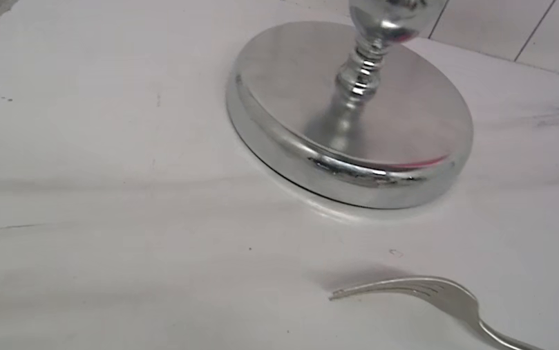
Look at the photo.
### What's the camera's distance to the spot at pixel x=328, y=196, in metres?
0.259 m

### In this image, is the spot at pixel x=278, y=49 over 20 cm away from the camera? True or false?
true

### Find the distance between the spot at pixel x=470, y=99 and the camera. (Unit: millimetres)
374 mm

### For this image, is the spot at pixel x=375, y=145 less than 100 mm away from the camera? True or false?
false

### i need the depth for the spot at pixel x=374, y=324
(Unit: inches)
8.4 in

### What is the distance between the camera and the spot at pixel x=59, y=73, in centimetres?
27.0 cm

